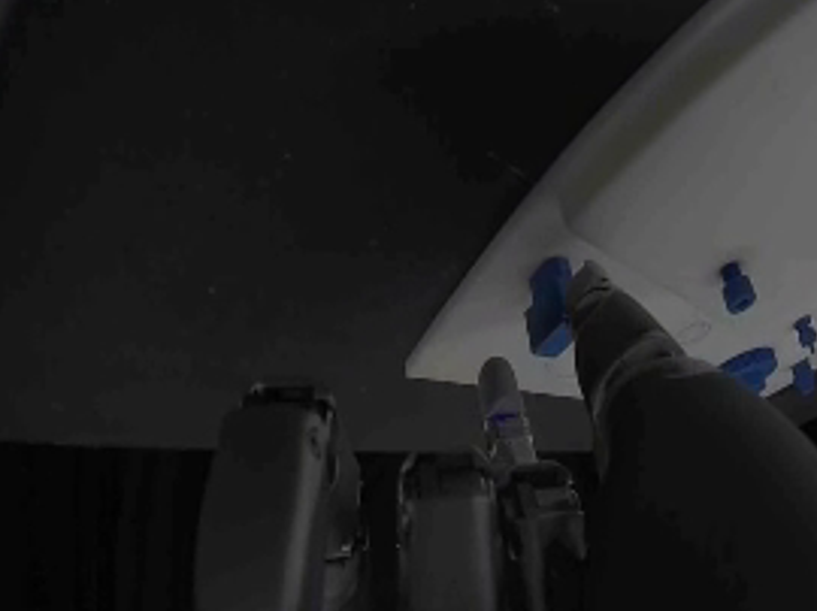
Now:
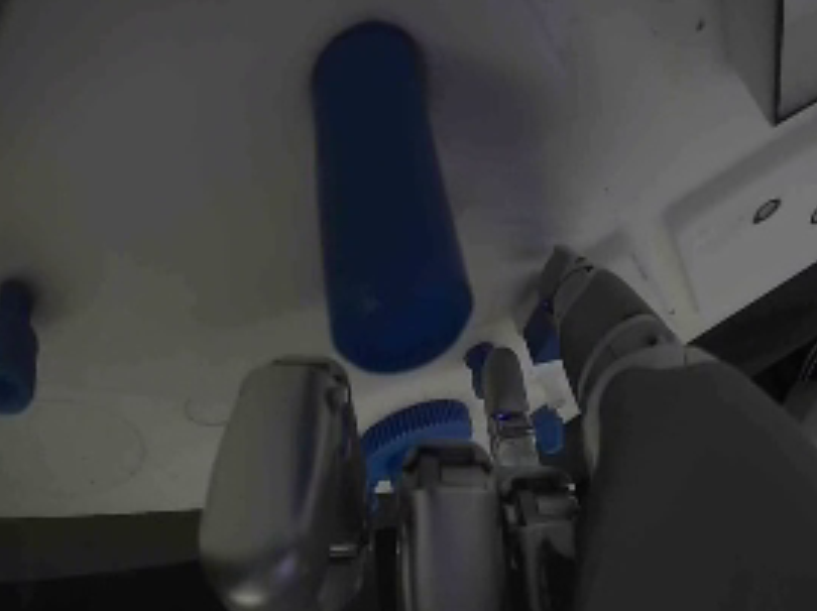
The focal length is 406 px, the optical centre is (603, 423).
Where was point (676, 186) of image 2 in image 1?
out of view
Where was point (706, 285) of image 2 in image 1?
out of view
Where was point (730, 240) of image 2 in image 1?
out of view
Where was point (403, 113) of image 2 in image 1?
out of view
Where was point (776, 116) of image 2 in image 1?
out of view
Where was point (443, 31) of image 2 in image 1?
out of view
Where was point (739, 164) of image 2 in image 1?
out of view
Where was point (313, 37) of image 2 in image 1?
out of view
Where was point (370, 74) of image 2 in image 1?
out of view
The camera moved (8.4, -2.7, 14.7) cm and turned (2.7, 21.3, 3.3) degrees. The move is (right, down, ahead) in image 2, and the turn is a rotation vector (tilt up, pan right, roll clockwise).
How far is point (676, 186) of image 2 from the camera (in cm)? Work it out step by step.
Match in image 1: out of view, so can't triangulate
Depth by eye ≈ 12.9 cm
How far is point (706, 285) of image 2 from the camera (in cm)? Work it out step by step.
Match in image 1: out of view, so can't triangulate
Depth by eye ≈ 19.7 cm
